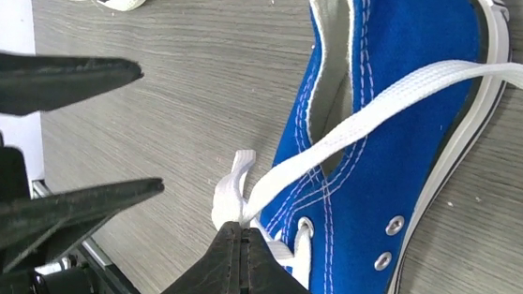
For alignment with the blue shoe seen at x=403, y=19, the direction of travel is right.
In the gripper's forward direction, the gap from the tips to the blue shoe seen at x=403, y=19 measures 0.03 m.
